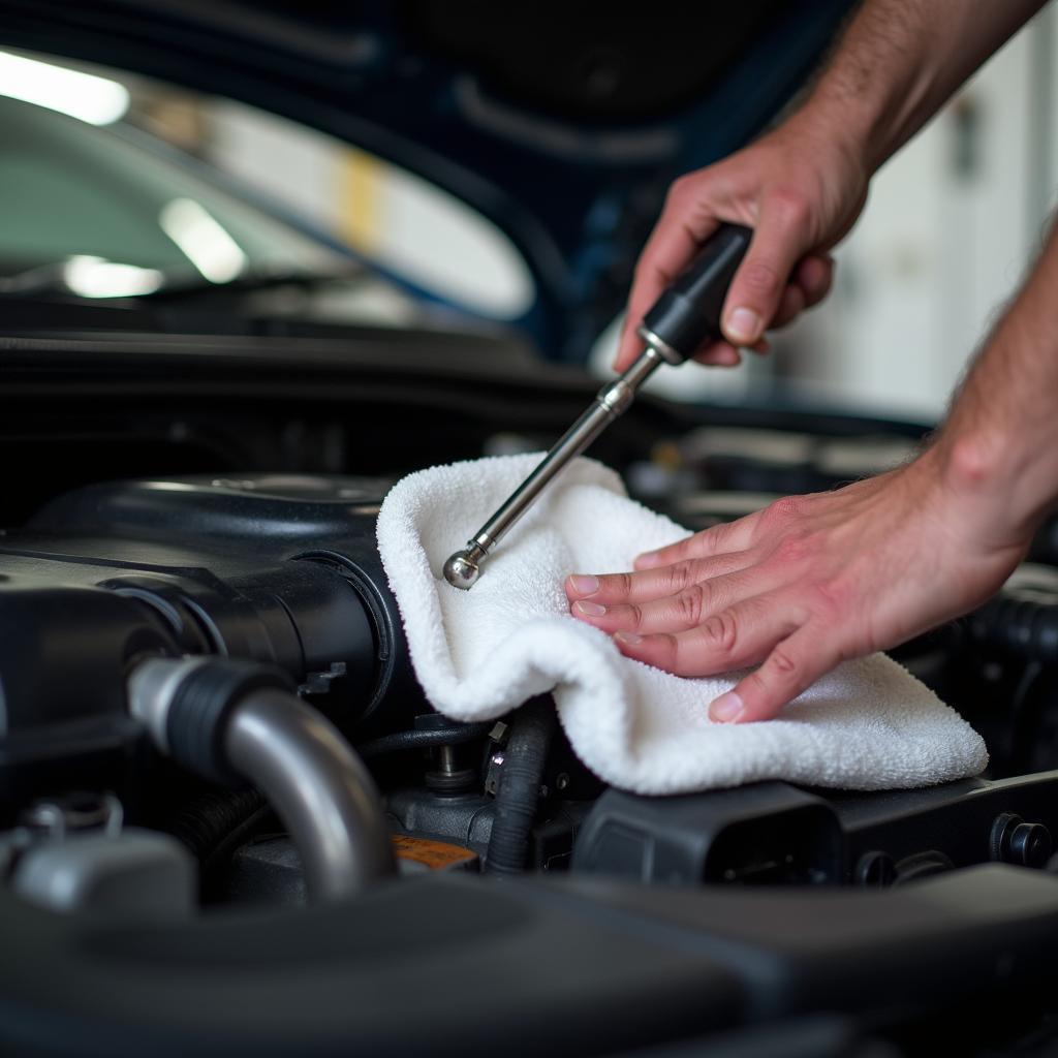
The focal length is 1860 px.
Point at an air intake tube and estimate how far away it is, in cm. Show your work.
Pixel: (272, 760)
Opposite edges: (151, 659), (393, 871)
Size in the image = √((393 - 151)² + (871 - 659)²) = 322 px
Real size ≈ 11.7 cm
Depth = focal length × real size / size in the image = 1860 × 11.7 / 322 = 67.6 cm
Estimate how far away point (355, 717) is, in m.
0.801
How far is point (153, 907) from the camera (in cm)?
64.3
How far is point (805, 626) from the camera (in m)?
0.801
